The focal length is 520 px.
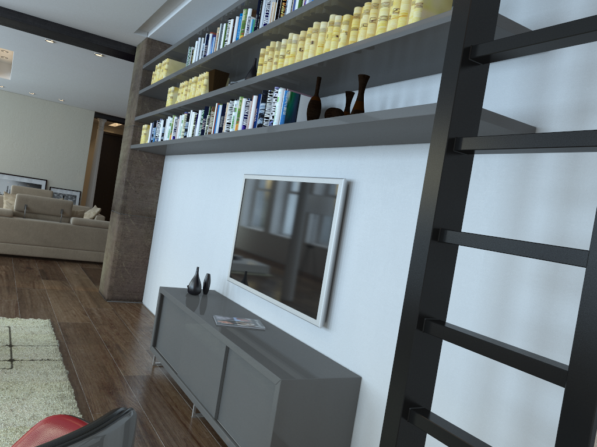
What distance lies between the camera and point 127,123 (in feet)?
19.8

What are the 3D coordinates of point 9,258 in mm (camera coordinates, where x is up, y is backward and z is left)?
(-507, -7550, 4219)

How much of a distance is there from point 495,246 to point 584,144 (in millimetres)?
323

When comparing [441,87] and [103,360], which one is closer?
[441,87]

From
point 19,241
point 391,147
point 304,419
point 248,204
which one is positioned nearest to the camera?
point 304,419

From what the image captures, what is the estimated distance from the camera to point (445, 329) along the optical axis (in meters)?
1.45

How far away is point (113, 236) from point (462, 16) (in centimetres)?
516

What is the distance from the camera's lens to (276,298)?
320 centimetres

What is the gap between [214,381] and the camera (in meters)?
2.91

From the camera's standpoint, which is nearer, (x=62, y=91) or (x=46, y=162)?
(x=62, y=91)

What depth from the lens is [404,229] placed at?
93.7 inches

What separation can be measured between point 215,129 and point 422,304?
2.52 m

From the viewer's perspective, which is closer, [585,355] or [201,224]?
[585,355]

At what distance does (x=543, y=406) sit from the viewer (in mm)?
1700

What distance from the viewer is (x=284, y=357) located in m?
2.62

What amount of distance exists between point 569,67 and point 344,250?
1.38 metres

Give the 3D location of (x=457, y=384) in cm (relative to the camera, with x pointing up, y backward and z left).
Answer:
(-63, -201, -62)

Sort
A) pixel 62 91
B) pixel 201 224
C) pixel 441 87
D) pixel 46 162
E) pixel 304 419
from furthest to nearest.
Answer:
pixel 46 162, pixel 62 91, pixel 201 224, pixel 304 419, pixel 441 87

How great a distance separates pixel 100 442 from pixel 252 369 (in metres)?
1.56

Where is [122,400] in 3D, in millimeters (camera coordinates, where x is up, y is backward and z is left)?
(-1110, -3242, 1102)

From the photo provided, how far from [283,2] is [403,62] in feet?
3.54

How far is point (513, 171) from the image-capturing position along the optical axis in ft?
6.29

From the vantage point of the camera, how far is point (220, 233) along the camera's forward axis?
4.26 meters
